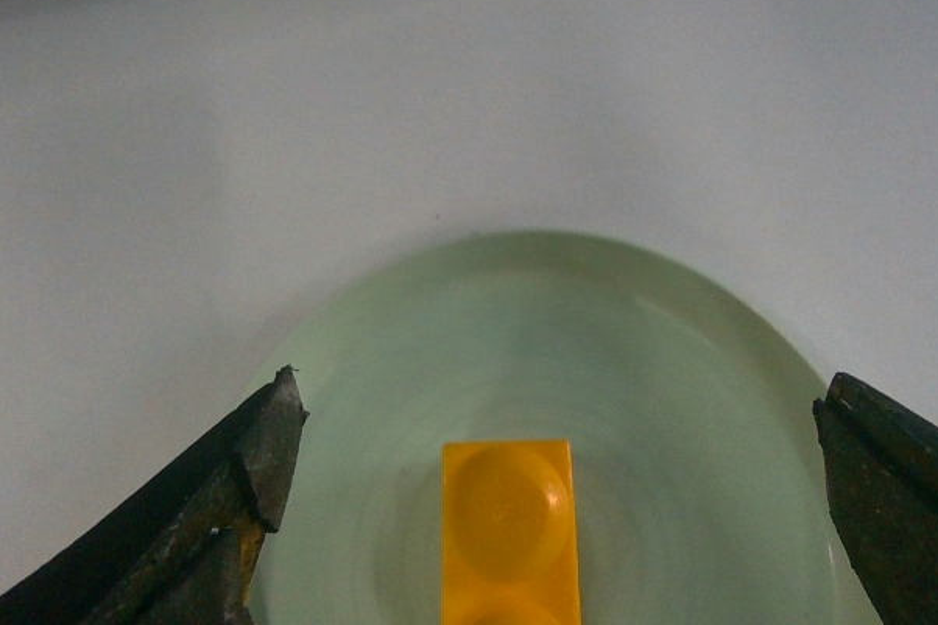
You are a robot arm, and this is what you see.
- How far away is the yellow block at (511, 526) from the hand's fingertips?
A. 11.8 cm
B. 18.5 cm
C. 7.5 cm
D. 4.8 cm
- D. 4.8 cm
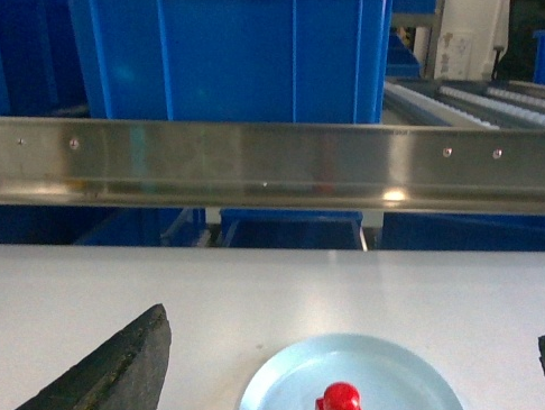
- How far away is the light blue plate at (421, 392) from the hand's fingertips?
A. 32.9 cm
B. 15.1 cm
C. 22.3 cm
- A. 32.9 cm
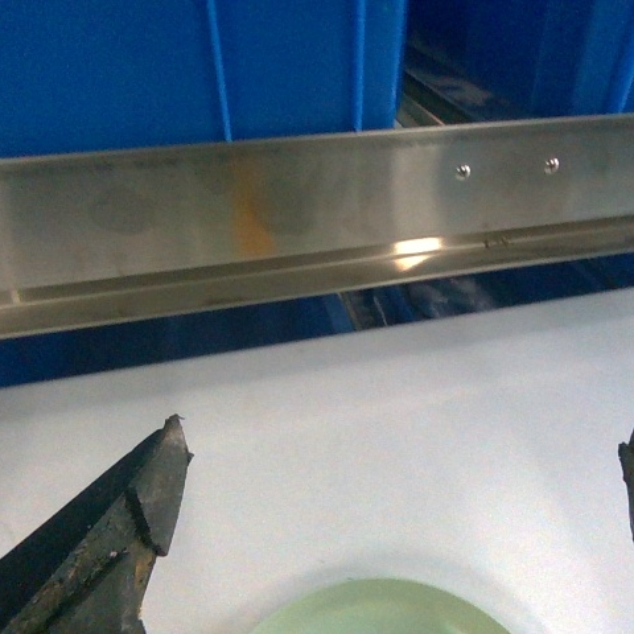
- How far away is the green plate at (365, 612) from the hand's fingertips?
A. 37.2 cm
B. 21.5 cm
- B. 21.5 cm
